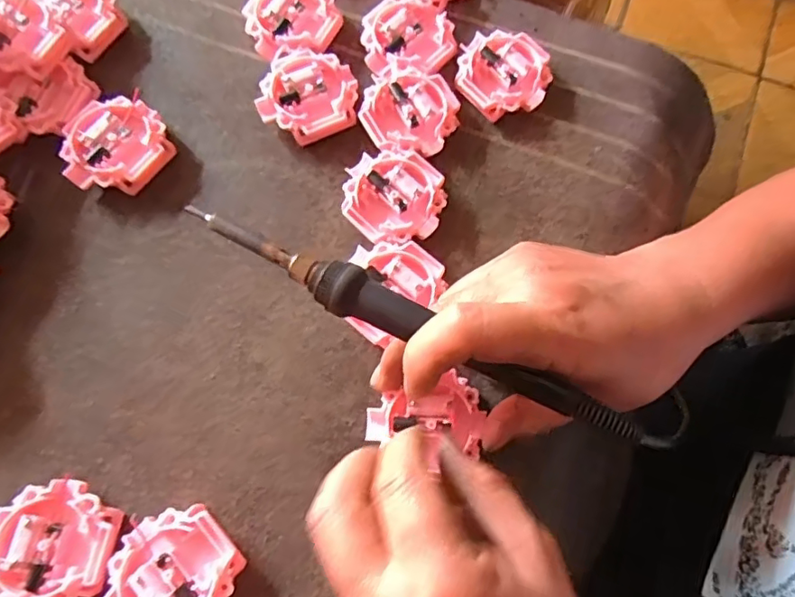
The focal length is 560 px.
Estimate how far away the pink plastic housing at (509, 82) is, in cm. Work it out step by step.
Edges: (455, 76), (552, 76)
Actual span ≈ 5.7 cm
Apparent span = 552 - 455 = 97 px
Depth = focal length * actual span / apparent span = 560 * 5.7 / 97 = 32.9 cm
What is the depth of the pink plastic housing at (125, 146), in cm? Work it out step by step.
Edges: (59, 151), (176, 151)
Actual span ≈ 6.4 cm
Apparent span = 176 - 59 = 117 px
Depth = focal length * actual span / apparent span = 560 * 6.4 / 117 = 30.6 cm
